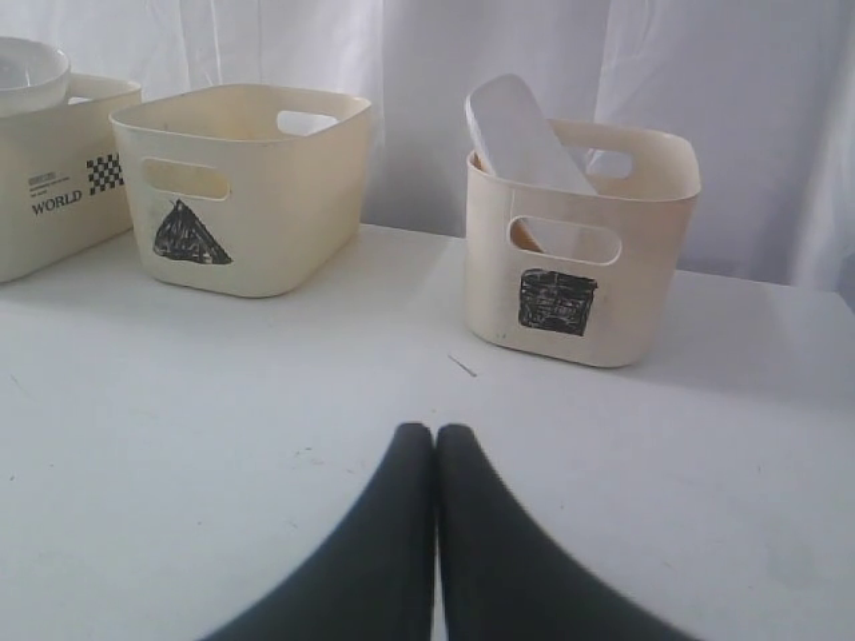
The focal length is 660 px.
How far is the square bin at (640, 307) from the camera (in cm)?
47.2
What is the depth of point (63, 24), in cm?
83.5
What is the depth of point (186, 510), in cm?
36.4
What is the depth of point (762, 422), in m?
0.489
